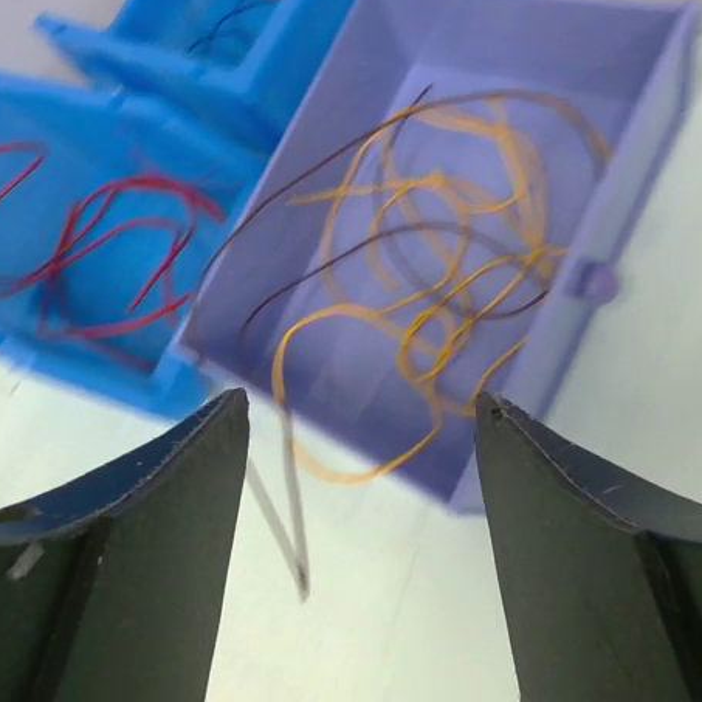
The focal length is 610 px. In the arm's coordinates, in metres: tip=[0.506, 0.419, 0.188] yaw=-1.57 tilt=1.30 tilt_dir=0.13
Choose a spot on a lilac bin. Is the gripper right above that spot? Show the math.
Lilac bin: at (637, 160)
Where the gripper would land: (510, 486)
Gap right in the picture: about 0.078 m
Gap up in the picture: about 0.123 m
Picture right, in the arm's axes = (cos(yaw), sin(yaw)) = (cos(-1.57), sin(-1.57)) = (0.001, -1.000)
Picture up, in the arm's axes = (-sin(yaw), cos(yaw)) = (1.000, 0.001)
Move = gap right * picture right + gap up * picture up = 0.078 * (0.001, -1.000) + 0.123 * (1.000, 0.001) = (0.123, -0.078) m
New position = tip + move = (0.506, 0.419) + (0.123, -0.078) = (0.629, 0.341) m
Distance to move = sqrt(0.123^2 + (-0.078)^2) = 0.146 m
Lined up (within 0.02 m)? 0.146 >= 0.02, so no
